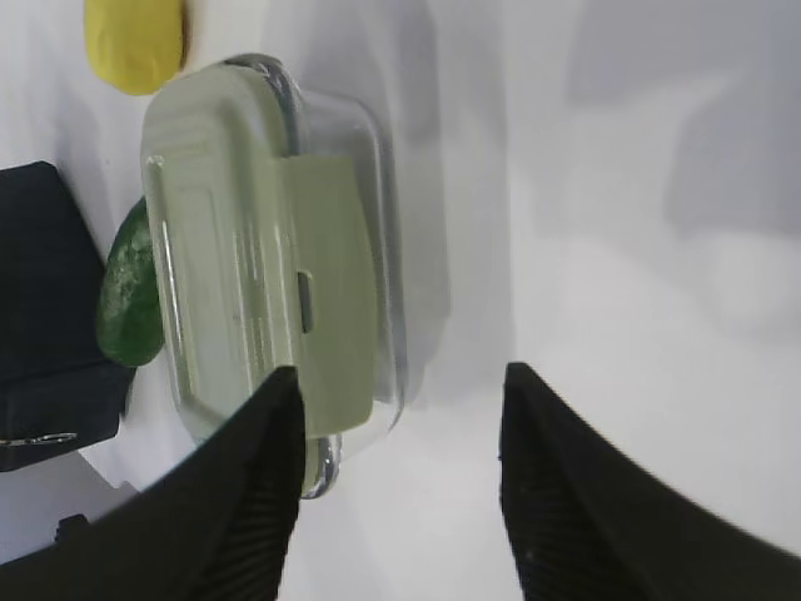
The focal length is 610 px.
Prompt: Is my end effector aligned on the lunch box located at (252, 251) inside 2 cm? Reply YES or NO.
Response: NO

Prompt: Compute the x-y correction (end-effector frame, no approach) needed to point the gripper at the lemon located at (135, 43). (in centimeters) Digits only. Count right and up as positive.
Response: [-12.1, +5.3]

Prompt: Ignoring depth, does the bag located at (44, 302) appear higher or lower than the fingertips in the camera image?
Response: higher

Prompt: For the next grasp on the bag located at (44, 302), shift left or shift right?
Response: left

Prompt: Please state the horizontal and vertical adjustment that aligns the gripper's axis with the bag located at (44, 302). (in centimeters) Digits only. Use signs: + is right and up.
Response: [-24.7, -12.5]

